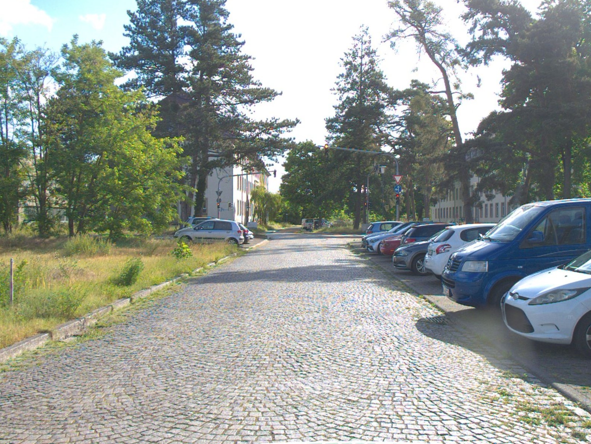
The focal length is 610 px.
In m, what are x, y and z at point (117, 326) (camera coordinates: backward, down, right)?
(-9.74, 1.57, -2.81)

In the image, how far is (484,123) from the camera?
34878mm

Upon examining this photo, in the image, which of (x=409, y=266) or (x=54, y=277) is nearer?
(x=54, y=277)

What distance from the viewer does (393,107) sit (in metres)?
71.9

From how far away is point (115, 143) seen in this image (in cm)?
2969

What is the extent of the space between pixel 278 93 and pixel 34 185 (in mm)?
29349

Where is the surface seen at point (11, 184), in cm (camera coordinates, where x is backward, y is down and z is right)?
(-2848, -165, -1306)

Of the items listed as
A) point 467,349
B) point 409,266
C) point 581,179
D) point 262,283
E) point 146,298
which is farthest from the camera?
point 581,179

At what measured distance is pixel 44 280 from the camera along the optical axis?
11.8m

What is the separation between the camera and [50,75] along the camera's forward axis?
30858 mm

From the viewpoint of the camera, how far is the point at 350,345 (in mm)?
7662

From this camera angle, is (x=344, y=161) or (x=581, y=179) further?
(x=344, y=161)

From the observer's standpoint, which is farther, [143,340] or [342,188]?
[342,188]

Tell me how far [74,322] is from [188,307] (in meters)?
2.17

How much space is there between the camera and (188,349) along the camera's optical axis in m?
7.34

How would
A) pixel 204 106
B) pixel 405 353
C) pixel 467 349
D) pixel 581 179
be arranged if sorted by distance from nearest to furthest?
pixel 405 353, pixel 467 349, pixel 581 179, pixel 204 106

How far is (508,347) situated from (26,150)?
32773mm

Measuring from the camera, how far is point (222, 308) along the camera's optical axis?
35.4ft

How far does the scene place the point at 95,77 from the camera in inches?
1226

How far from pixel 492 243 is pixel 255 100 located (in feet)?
153

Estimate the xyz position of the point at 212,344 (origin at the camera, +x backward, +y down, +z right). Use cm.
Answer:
(-769, 147, -105)

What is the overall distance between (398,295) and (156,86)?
43096 millimetres

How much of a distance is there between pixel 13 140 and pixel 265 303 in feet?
84.9
